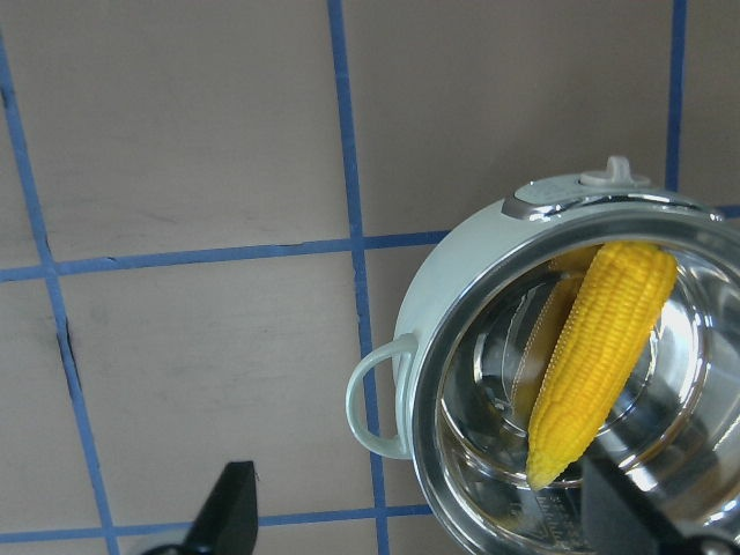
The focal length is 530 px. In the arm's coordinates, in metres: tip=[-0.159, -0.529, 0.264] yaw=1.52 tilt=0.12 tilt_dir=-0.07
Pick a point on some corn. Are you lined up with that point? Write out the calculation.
Corn: pixel (630, 276)
Going straight down, the gripper lands at: (389, 278)
Offset right in the picture ≈ 0.143 m
Offset up in the picture ≈ 0.020 m
Picture right, in the arm's axes = (cos(yaw), sin(yaw)) = (cos(1.52), sin(1.52)) = (0.051, 0.999)
Picture up, in the arm's axes = (-sin(yaw), cos(yaw)) = (-0.999, 0.051)
Move = offset right · picture right + offset up · picture up = 0.143 · (0.051, 0.999) + 0.020 · (-0.999, 0.051) = (-0.013, 0.144) m
New position = tip + move = (-0.159, -0.529) + (-0.013, 0.144) = (-0.172, -0.385) m
Length of the move = √((-0.013)² + 0.144²) = 0.145 m
Lined up (within 0.02 m)? 0.145 ≥ 0.02, so no
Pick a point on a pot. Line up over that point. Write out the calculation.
Pot: pixel (672, 427)
Going straight down, the gripper lands at: (389, 278)
Offset right in the picture ≈ 0.201 m
Offset up in the picture ≈ -0.099 m
Picture right, in the arm's axes = (cos(yaw), sin(yaw)) = (cos(1.52), sin(1.52)) = (0.051, 0.999)
Picture up, in the arm's axes = (-sin(yaw), cos(yaw)) = (-0.999, 0.051)
Move = offset right · picture right + offset up · picture up = 0.201 · (0.051, 0.999) + (-0.099) · (-0.999, 0.051) = (0.109, 0.196) m
New position = tip + move = (-0.159, -0.529) + (0.109, 0.196) = (-0.050, -0.333) m
Length of the move = √(0.109² + 0.196²) = 0.224 m
Lined up before the move (within 0.02 m)? 0.224 ≥ 0.02, so no
